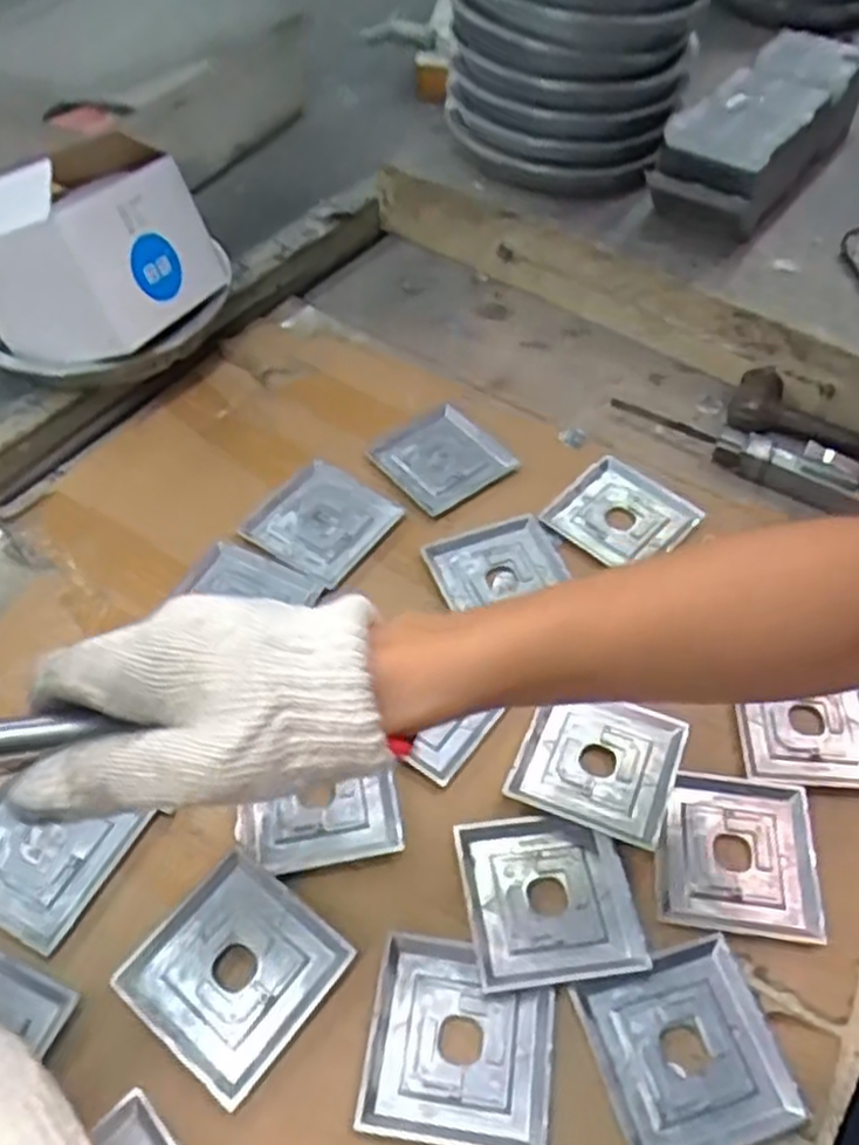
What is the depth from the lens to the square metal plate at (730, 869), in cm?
49.1
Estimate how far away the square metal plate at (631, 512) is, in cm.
64.4
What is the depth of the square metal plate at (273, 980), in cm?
44.6
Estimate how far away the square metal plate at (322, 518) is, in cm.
63.0
